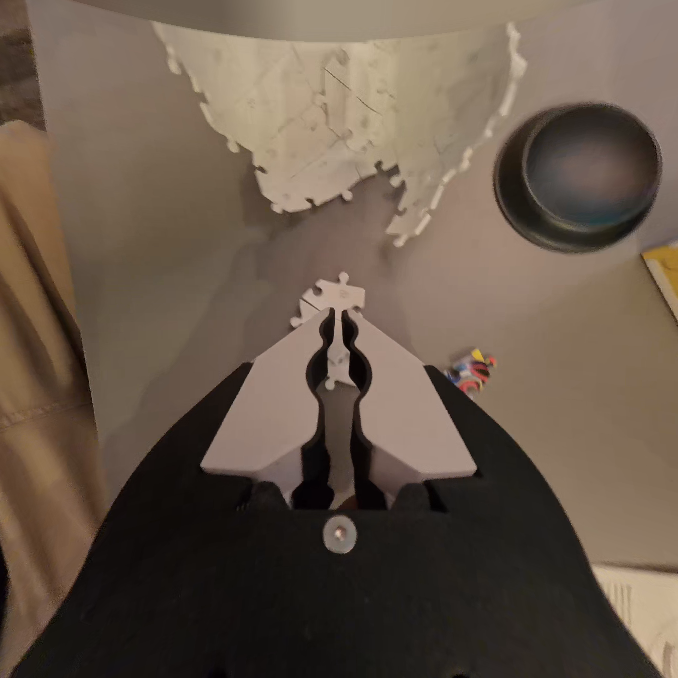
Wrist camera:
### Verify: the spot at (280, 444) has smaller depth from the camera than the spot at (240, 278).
yes

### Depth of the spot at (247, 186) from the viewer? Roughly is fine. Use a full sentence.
From the lens, the spot at (247, 186) is about 18 cm away.

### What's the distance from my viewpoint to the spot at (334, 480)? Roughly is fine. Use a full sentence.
The spot at (334, 480) lies at roughly 17 cm from the camera.

